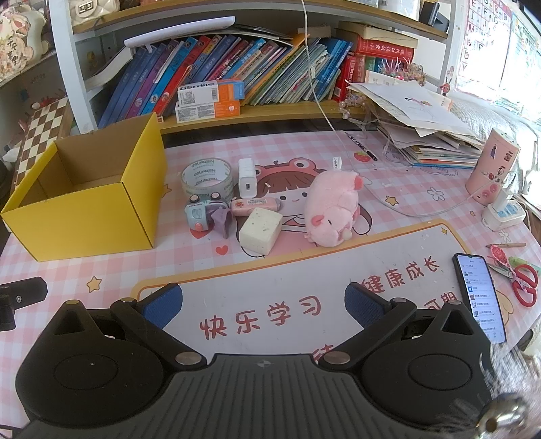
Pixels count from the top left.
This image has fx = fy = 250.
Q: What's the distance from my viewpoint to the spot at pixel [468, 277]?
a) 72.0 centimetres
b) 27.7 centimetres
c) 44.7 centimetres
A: b
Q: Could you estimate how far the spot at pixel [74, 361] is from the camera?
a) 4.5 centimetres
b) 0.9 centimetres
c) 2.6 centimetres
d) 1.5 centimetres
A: a
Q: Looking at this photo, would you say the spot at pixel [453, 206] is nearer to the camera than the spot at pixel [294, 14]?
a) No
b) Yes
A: b
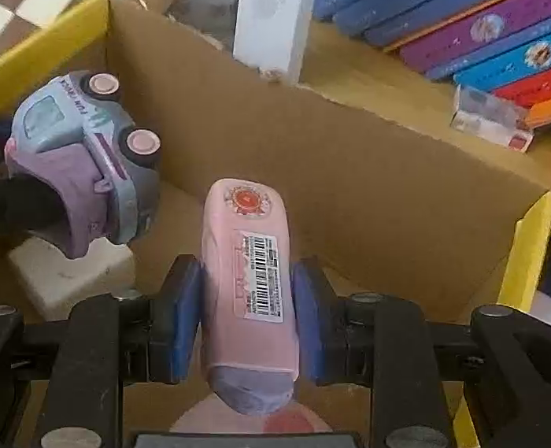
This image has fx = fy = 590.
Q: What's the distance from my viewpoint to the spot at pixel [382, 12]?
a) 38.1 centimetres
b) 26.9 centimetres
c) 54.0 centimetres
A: a
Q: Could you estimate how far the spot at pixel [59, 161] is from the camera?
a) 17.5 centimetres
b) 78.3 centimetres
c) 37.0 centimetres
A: a
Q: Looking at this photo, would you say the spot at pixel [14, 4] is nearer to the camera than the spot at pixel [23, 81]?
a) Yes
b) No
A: b
